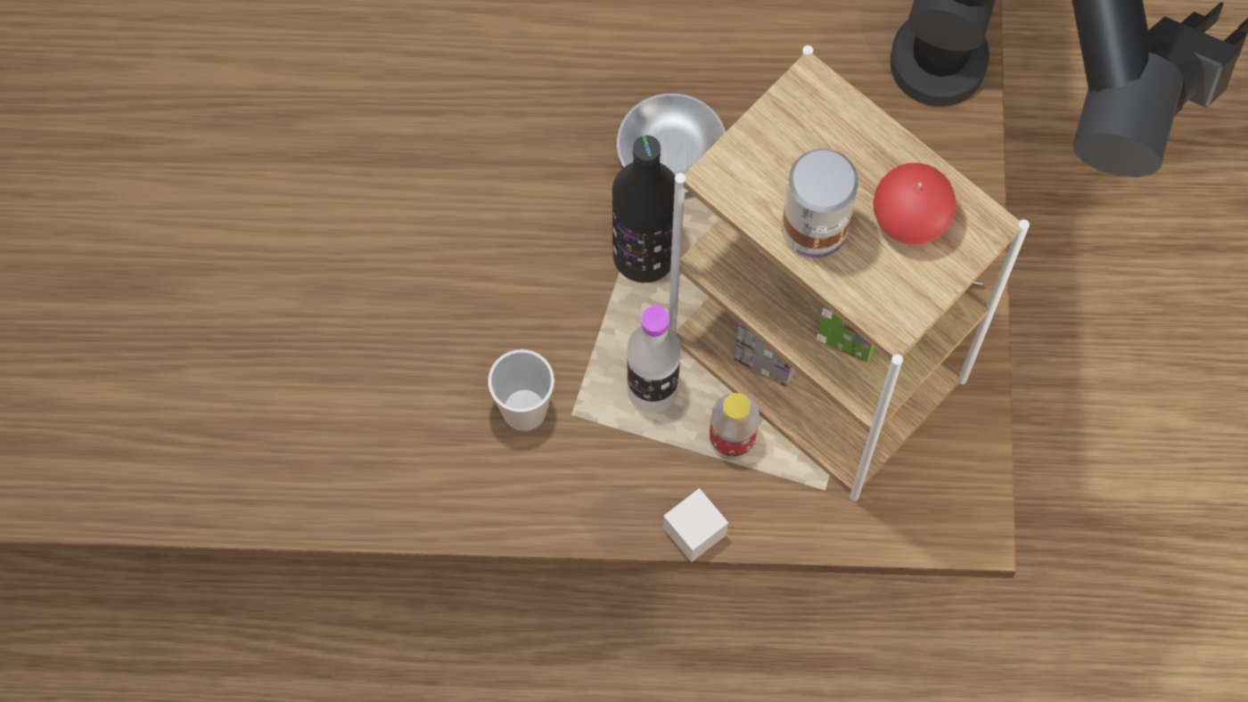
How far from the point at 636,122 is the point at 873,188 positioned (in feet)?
1.92

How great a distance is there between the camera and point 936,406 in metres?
2.84

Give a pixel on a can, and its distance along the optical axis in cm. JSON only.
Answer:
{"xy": [819, 202], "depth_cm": 229.6}

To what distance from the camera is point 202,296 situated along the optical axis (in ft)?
9.51

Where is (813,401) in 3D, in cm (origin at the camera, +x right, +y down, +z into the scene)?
(21.9, 5.8, 283.5)

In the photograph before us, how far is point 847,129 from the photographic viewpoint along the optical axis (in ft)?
8.06

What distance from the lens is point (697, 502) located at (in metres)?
2.76

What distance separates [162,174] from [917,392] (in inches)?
37.07

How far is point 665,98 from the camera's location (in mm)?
2960

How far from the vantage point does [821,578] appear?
341.8 cm

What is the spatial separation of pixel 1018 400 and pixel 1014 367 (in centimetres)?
5.0

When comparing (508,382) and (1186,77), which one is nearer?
(1186,77)

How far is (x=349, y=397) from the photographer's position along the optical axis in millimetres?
2855

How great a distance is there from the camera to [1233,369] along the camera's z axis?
138.74 inches

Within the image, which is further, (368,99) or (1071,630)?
(1071,630)

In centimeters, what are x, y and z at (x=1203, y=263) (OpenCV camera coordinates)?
(84.8, -12.8, 358.0)

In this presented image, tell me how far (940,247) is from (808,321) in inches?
9.98

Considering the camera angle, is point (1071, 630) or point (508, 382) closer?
point (508, 382)
